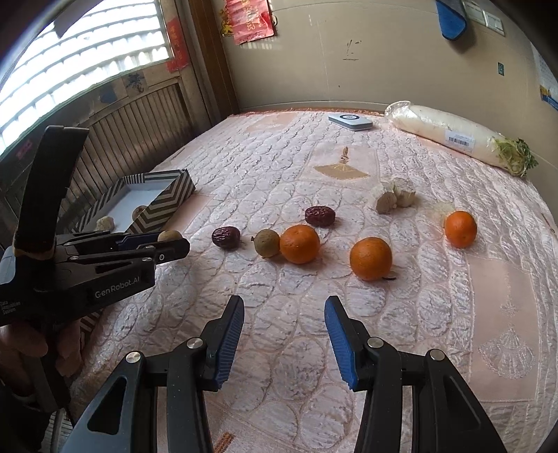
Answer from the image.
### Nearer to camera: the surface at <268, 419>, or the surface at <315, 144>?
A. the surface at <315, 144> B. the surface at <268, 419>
B

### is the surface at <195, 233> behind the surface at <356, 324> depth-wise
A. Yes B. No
A

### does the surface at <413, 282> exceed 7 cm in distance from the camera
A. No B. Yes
B

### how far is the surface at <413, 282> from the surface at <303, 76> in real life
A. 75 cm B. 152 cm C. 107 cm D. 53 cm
A

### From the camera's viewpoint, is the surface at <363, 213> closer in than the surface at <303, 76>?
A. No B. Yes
B

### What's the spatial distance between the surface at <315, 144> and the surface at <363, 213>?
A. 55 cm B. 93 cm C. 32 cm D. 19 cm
D

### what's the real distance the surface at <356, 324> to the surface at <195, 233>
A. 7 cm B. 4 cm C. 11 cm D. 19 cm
D

